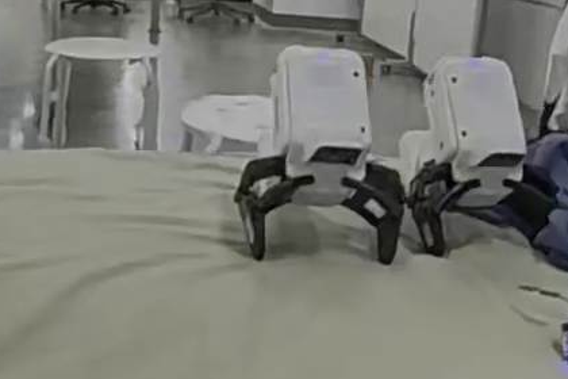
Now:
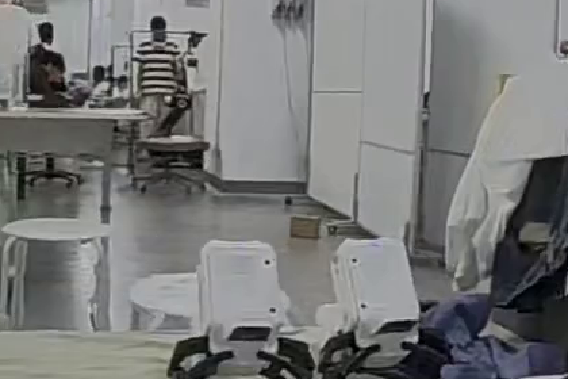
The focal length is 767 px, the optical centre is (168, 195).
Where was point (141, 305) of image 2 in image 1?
[195, 127]
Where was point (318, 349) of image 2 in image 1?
[409, 180]
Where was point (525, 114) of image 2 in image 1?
out of view
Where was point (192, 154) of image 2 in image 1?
out of view
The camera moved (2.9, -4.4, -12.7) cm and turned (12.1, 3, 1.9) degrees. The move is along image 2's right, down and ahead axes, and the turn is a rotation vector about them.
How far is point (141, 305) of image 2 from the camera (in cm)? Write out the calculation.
Match in image 1: (195, 127)
Lens distortion: small
Corrected for the turn = (195, 127) rotated by (-12.1, -3, -1.9) degrees = (155, 289)
Disparity in y = 289 - 305 = -16 px
Pixels from centre = 289 - 195 = 94 px
Depth = (focal length · move down - pixels from centre · move ahead) / disparity = (767 · (-4.4) - 94 · (-12.7)) / (-16) = (-3374.8 - (-1193.8)) / (-16) = -2181 / (-16) = 136.3 cm
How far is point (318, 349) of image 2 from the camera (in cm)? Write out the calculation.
Match in image 1: (409, 180)
Lens distortion: too large to triangulate
Estimated depth ≈ 86.9 cm
